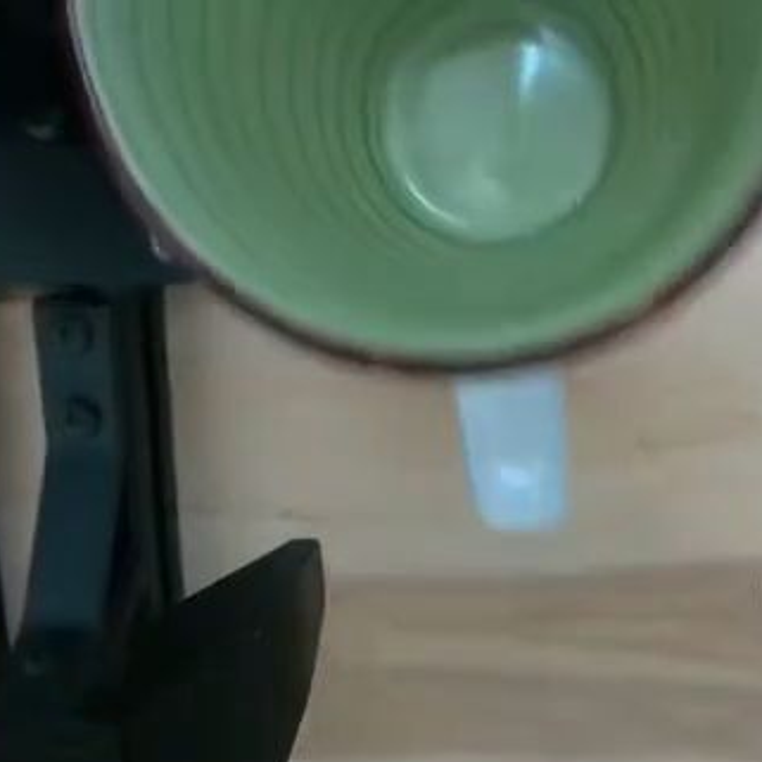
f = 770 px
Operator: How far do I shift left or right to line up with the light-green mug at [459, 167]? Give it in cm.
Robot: 1.3 centimetres left
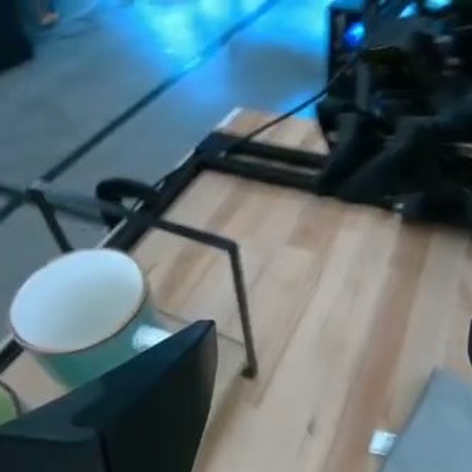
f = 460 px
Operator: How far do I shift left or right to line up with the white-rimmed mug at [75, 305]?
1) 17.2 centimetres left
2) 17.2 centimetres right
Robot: 1)
